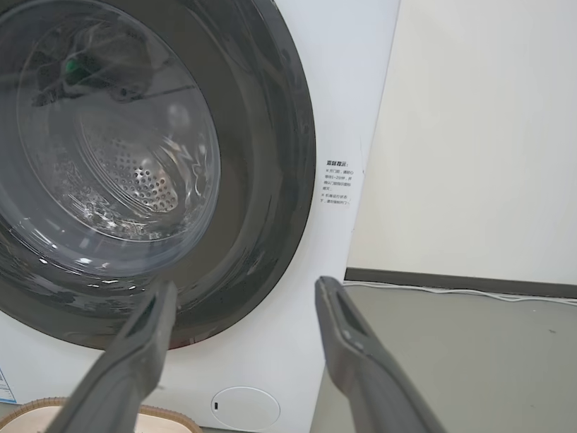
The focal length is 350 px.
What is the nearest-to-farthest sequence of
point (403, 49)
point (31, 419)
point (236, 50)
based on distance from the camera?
point (236, 50) < point (31, 419) < point (403, 49)

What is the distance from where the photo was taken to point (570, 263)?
878 mm

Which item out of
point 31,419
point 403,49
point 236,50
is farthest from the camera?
point 403,49

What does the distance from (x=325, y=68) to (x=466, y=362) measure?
0.673m

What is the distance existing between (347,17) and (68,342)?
21.38 inches

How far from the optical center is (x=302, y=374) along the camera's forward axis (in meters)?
0.495

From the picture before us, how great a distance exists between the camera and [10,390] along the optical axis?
528mm

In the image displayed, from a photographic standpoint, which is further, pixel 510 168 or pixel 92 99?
pixel 510 168

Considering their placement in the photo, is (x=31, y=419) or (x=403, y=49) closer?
(x=31, y=419)

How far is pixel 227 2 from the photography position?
0.260m

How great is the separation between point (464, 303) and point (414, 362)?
0.255m

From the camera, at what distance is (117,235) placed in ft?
1.372

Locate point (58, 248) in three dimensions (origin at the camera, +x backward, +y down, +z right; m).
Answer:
(-0.415, 0.041, -0.298)

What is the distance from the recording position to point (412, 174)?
77.9 cm

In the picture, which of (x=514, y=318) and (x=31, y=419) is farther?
(x=514, y=318)

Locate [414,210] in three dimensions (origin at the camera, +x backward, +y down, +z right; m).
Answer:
(-0.820, -0.013, 0.276)

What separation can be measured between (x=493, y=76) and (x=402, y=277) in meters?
0.470

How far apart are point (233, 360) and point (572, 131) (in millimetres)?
757

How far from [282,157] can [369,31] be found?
127 mm

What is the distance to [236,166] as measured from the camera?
0.316 meters

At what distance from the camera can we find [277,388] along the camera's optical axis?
0.511 meters

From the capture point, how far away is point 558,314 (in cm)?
87.7

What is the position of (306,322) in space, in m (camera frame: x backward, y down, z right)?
(-0.449, 0.136, 0.022)
